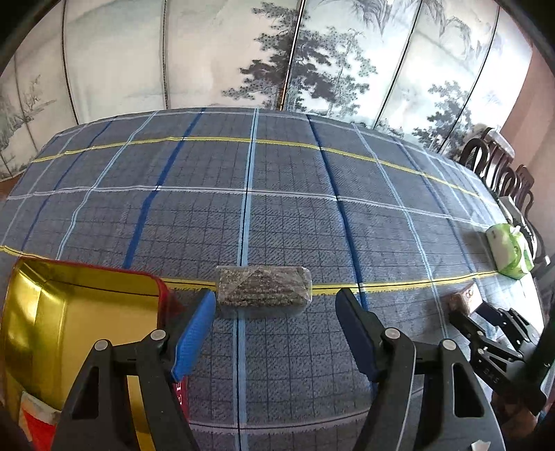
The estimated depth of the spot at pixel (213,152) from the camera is 10.2 in.
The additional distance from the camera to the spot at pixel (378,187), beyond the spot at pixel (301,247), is 3.1 in.
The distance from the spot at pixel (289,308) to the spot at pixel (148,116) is 16.6 in.
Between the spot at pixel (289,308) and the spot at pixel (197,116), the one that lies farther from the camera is the spot at pixel (197,116).
